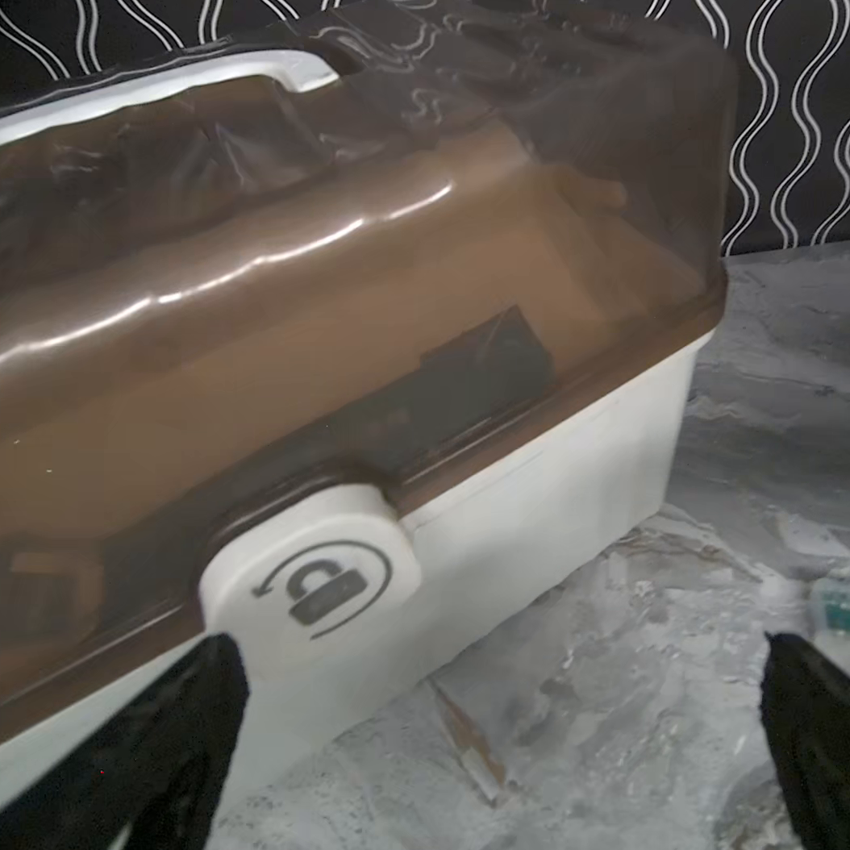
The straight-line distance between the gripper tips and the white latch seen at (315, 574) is 6 centimeters.
